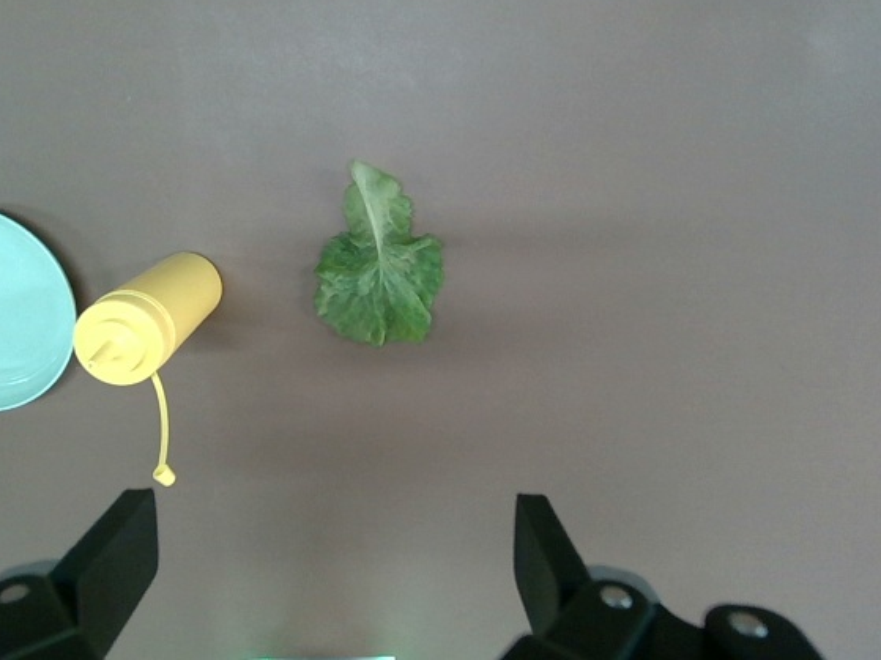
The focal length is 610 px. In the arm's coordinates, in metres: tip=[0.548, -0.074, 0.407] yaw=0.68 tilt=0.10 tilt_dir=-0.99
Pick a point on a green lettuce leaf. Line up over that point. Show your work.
Green lettuce leaf: at (380, 274)
Spot straight below the gripper: (369, 256)
Gap right in the picture ≈ 0.010 m
Gap up in the picture ≈ -0.017 m
Picture right, in the arm's axes = (cos(yaw), sin(yaw)) = (cos(0.68), sin(0.68)) = (0.778, 0.629)
Picture up, in the arm's axes = (-sin(yaw), cos(yaw)) = (-0.629, 0.778)
Move = gap right * picture right + gap up * picture up = 0.010 * (0.778, 0.629) + (-0.017) * (-0.629, 0.778) = (0.018, -0.007) m
New position = tip + move = (0.548, -0.074) + (0.018, -0.007) = (0.566, -0.081) m
Length of the move = sqrt(0.018^2 + (-0.007)^2) = 0.019 m
Lined up already (within 0.02 m)? 0.019 < 0.02, so yes
